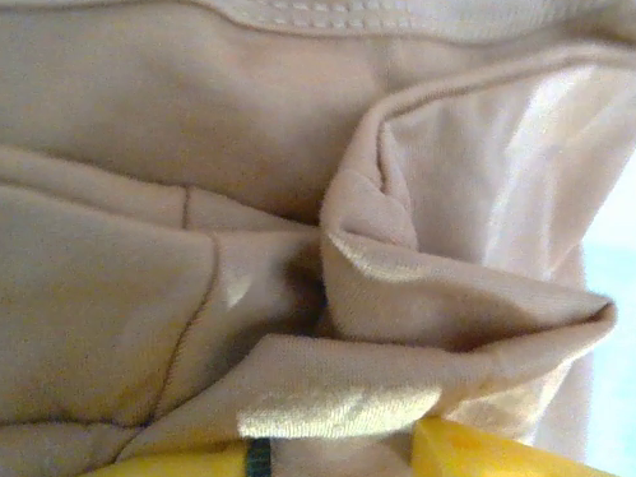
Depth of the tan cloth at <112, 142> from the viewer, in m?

About 0.076m

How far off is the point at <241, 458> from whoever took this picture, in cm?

About 7.6cm

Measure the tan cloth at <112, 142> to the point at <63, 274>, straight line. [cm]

About 2.1cm

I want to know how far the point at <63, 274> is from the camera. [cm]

About 7.1cm

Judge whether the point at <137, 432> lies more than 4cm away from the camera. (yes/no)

Yes

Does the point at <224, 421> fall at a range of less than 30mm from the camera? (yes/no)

No

